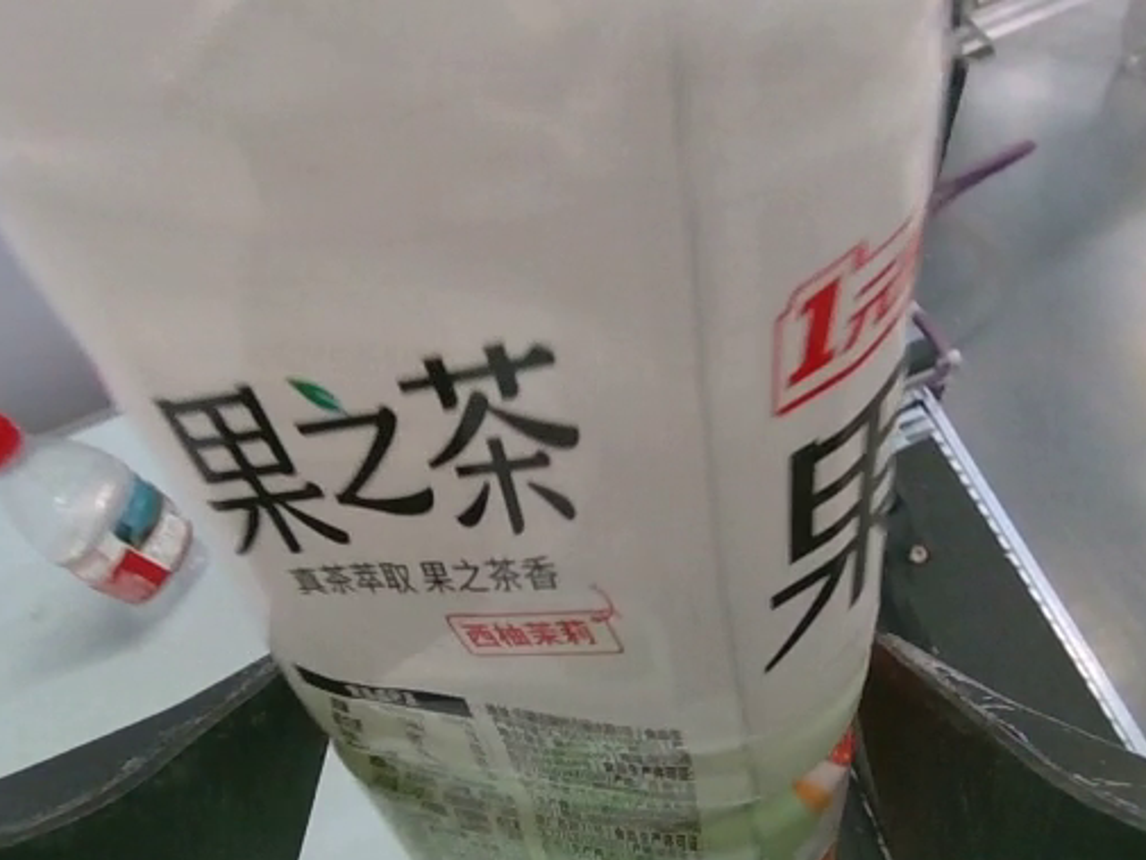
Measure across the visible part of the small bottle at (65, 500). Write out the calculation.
Real size ~ 6.8 cm
Endpoints: (32, 544), (102, 452)
Apparent size = sqrt((102 - 32)**2 + (544 - 452)**2) = 116 px
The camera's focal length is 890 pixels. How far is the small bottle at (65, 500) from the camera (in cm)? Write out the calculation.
Depth = focal length * real size / apparent size = 890 * 6.8 / 116 = 52.2 cm
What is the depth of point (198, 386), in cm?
7.4
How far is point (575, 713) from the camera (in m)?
0.102
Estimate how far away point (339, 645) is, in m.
0.102
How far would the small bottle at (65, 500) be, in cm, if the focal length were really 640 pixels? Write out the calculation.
Depth = focal length * real size / apparent size = 640 * 6.8 / 116 = 37.5 cm
